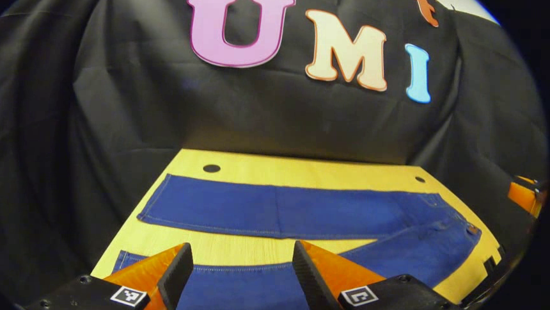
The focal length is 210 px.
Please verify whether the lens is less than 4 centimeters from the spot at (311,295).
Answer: no
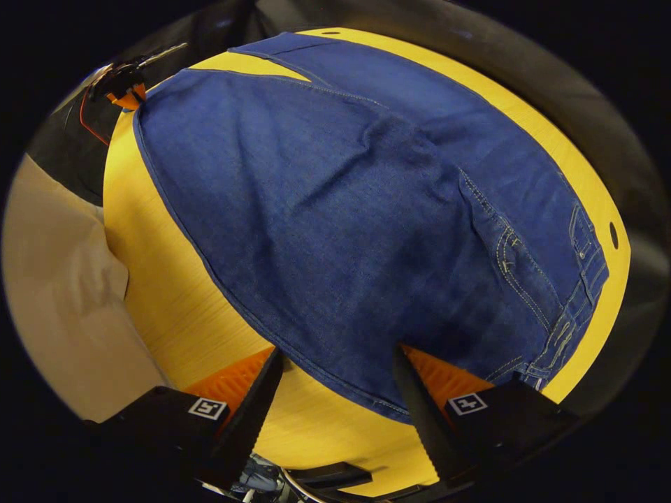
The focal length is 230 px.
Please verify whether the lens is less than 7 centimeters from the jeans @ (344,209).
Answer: no
